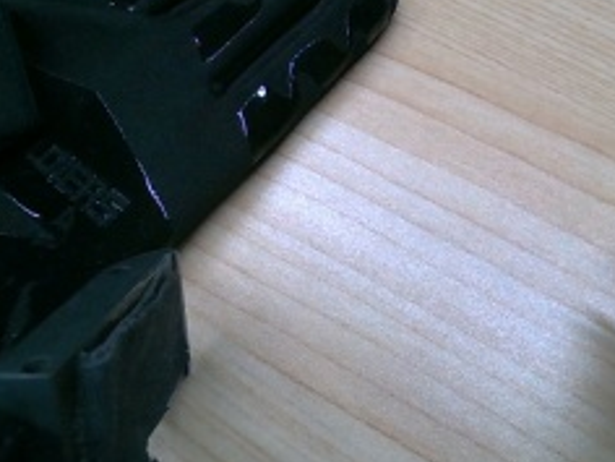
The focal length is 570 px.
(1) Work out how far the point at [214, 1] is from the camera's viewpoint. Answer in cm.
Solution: Looks like 14.1 centimetres.
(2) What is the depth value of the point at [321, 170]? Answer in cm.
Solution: 13.2 centimetres.
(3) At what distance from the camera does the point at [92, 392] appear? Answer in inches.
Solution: 2.6 inches.
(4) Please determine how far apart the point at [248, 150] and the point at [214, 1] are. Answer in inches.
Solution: Estimated: 1.5 inches.
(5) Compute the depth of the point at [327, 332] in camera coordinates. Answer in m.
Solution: I'd estimate 0.117 metres.
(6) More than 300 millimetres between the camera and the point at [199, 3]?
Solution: Nope.
